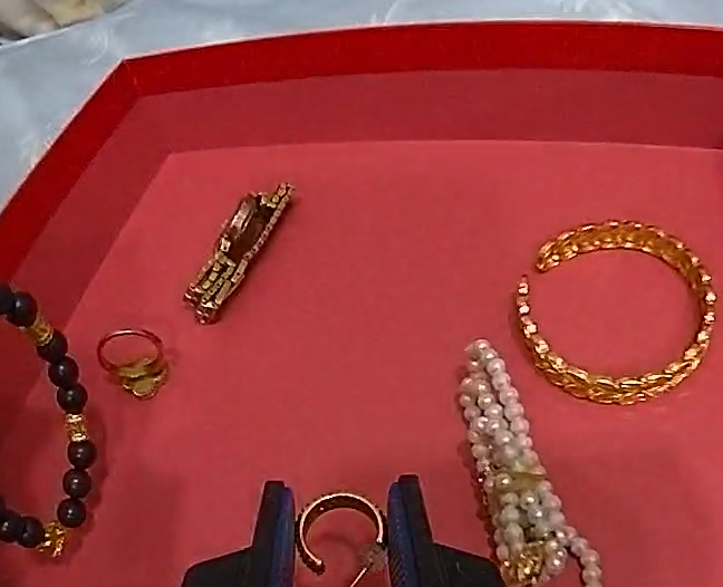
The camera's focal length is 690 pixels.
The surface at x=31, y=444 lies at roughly 19.6 centimetres from the camera.
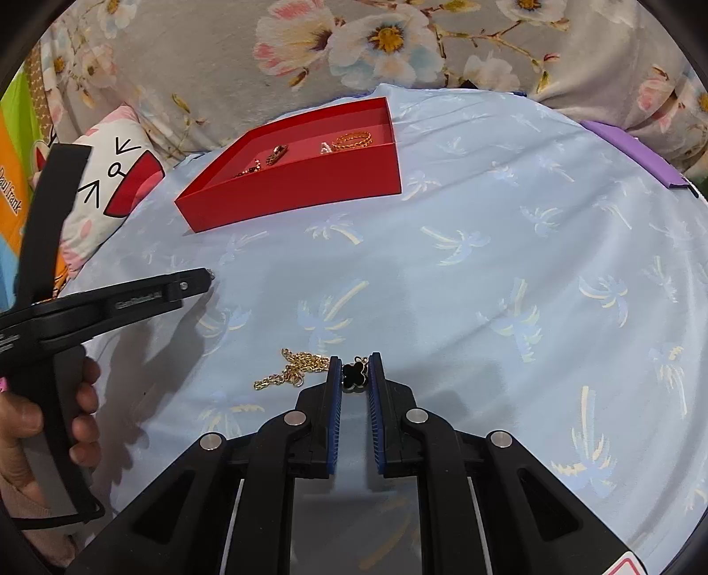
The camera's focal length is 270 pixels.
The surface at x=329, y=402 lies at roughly 8.6 centimetres from the camera.
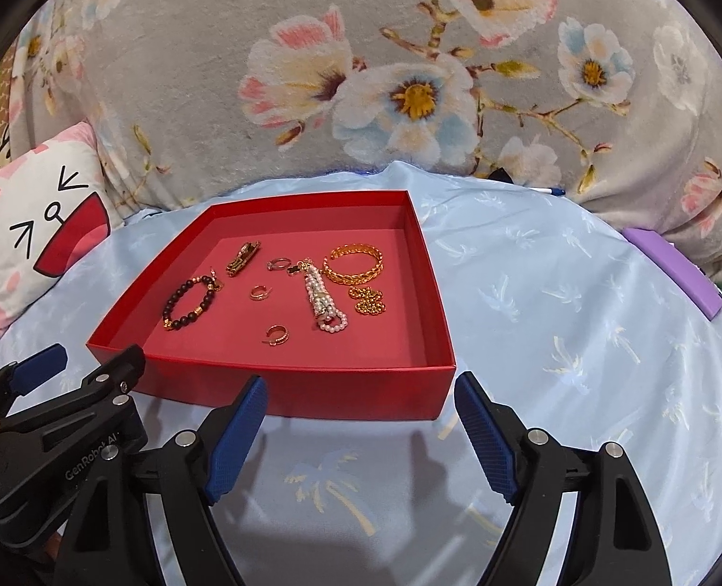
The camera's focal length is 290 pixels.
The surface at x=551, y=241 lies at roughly 29.3 centimetres from the camera.
